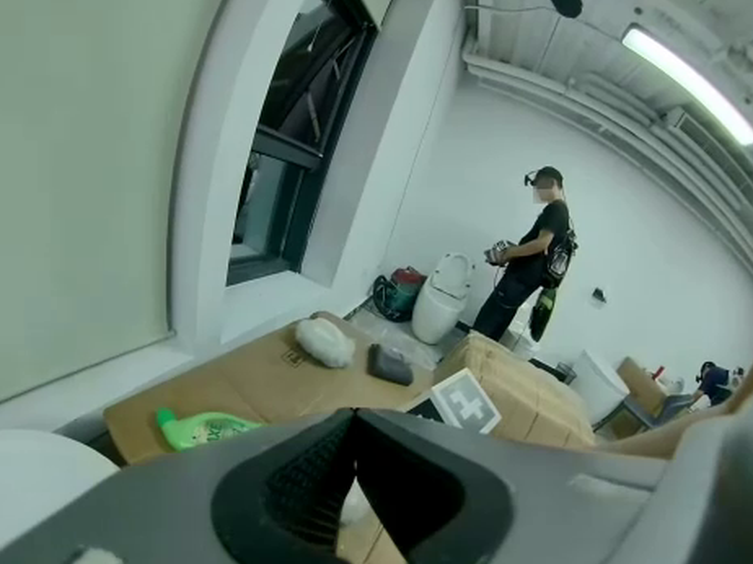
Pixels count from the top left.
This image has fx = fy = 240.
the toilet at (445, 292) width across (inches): 17.3
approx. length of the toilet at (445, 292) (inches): 34.4
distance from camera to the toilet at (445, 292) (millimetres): 2284
